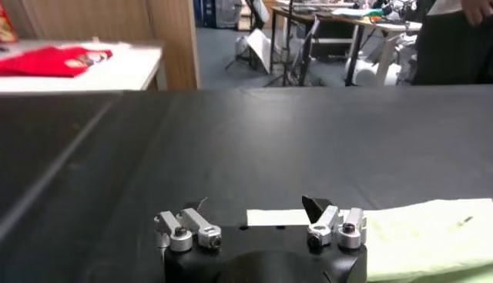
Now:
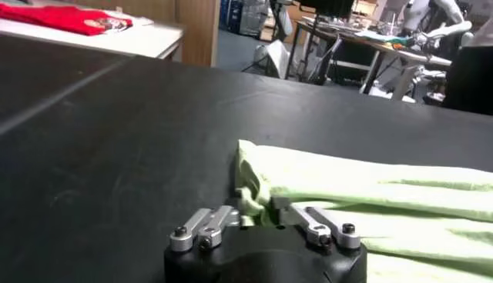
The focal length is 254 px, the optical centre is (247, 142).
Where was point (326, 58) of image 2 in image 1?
[308, 42]
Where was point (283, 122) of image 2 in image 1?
[277, 139]
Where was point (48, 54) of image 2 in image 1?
[40, 110]
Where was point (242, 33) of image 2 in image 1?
[219, 27]
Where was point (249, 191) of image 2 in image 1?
hidden
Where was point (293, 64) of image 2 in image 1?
[275, 50]
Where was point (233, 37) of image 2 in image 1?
[210, 32]
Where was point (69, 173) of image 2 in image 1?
[94, 242]
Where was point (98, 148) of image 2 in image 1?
[113, 208]
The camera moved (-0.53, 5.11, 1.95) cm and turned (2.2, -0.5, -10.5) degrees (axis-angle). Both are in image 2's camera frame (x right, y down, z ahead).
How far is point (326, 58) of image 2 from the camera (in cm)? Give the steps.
Match in image 1: (308, 42)
Lens distortion: small
With the camera's turn undone = (308, 42) rotated by (-2.2, 0.5, 10.5) degrees = (326, 66)
Shift in y = 66 - 58 = 8 px, too small to triangulate
Estimated depth ~ 212.3 cm
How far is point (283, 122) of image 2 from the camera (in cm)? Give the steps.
Match in image 1: (277, 139)
Lens distortion: small
With the camera's turn undone = (277, 139) rotated by (-2.2, 0.5, 10.5) degrees = (278, 154)
Shift in y = 154 - 122 = 32 px
Pixels from centre = 154 - 142 = 12 px
Depth = (focal length * move down - pixels from centre * move ahead) / shift = (254 * 5.11 - 12 * 1.95) / 32 = (1297.94 - 23.4) / 32 = 1274.54 / 32 = 39.8 cm
